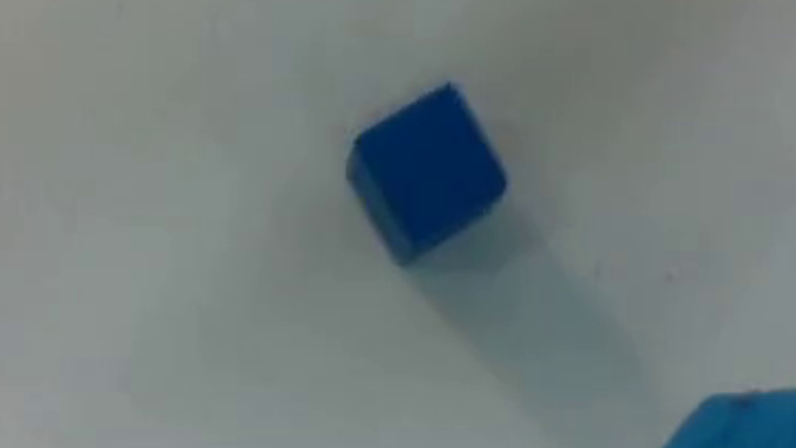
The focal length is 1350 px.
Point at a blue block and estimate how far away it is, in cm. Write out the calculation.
Position in the image: (426, 174)
Endpoints: (367, 207), (486, 139)
Span in pixels = sqrt((486 - 367)**2 + (207 - 139)**2) = 137 px
True span ~ 3.4 cm
Depth = focal length * true span / span in pixels = 1350 * 3.4 / 137 = 33.5 cm
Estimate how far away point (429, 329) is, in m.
0.353
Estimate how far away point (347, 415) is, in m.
0.348
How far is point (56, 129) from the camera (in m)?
0.347
